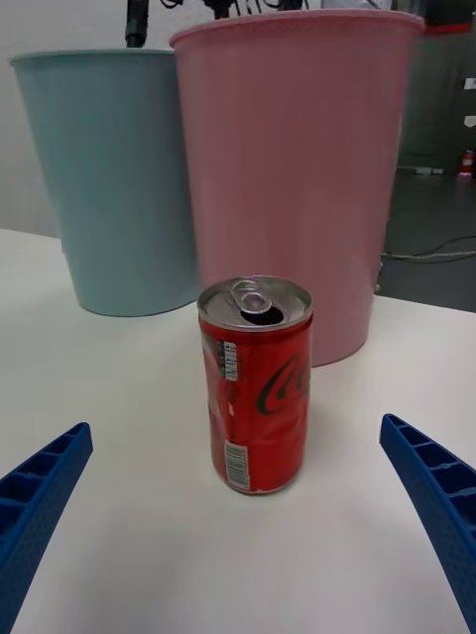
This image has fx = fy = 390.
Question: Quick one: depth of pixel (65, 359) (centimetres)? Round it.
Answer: 33 cm

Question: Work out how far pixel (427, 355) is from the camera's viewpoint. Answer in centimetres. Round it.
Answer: 31 cm

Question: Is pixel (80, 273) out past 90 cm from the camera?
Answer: Nope

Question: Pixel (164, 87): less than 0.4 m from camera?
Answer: Yep

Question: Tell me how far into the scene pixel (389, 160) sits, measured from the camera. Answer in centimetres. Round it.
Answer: 25 cm

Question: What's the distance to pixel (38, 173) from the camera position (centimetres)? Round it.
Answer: 149 cm

